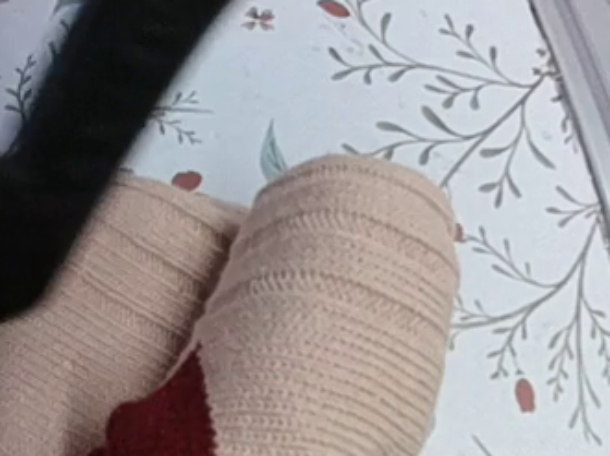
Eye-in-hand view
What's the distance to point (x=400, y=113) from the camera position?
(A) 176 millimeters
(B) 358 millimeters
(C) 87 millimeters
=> A
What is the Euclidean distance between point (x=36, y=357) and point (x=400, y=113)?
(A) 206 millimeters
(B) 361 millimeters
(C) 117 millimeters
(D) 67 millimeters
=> C
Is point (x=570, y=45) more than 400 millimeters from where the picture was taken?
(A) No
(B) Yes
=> A
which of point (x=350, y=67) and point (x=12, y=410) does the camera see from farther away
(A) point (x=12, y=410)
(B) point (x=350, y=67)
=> B
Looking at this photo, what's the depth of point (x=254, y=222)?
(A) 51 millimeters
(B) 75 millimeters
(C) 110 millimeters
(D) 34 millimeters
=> C
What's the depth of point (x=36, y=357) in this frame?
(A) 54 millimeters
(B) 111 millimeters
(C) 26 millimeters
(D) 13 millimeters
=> B
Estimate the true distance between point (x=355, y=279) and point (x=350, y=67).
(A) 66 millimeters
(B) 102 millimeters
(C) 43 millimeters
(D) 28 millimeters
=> B
